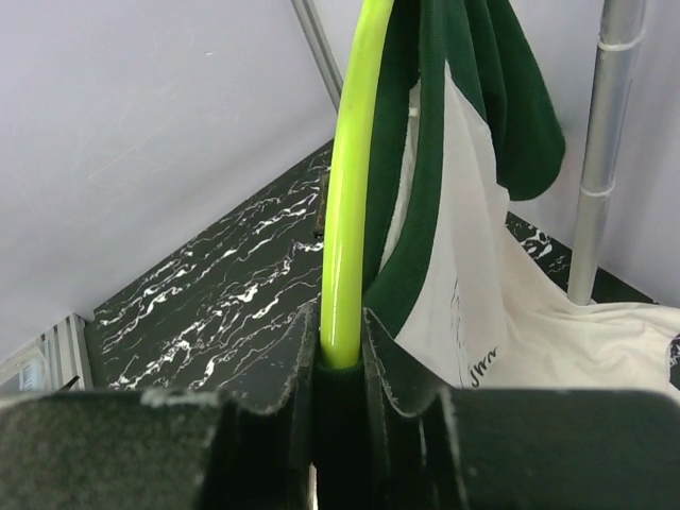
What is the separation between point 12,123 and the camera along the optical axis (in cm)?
63.9

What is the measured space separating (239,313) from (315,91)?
48.9cm

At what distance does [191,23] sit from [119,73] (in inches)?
5.72

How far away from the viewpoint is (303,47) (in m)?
0.808

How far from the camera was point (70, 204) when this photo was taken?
74.8 centimetres

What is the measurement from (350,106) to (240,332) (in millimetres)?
613

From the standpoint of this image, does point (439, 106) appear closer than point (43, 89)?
Yes

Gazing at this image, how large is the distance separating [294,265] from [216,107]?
340 mm

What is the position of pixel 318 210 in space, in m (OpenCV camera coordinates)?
(-0.050, -0.094, 0.804)

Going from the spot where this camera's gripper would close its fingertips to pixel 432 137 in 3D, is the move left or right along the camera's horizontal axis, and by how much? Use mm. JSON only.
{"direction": "right", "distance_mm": 39}

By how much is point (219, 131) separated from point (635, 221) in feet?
2.317

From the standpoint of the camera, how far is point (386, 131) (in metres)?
0.165

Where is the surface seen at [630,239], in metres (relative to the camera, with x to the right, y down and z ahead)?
(0.333, -0.023, 0.479)

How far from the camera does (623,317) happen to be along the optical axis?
1.537 feet

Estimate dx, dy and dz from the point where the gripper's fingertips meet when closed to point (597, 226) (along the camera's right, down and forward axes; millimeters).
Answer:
(219, -47, 205)

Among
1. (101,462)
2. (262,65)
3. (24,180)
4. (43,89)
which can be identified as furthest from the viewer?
(262,65)

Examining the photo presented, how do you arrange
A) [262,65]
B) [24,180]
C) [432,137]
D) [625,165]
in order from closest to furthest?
[432,137] < [625,165] < [24,180] < [262,65]

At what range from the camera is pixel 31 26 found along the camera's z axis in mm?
590

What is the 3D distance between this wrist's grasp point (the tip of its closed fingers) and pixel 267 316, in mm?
563

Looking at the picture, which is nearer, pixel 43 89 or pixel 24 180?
pixel 43 89

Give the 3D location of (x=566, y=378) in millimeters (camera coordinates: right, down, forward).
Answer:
(260, 139, 481)

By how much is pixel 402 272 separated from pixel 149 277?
81.6 cm

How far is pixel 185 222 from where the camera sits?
2.908 feet

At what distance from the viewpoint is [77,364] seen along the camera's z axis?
76.5 cm

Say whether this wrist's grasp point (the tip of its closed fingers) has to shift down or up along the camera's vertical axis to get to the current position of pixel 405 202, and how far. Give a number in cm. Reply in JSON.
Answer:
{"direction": "up", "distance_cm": 4.2}

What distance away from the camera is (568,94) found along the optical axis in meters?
0.418

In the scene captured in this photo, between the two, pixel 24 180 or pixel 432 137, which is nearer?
pixel 432 137
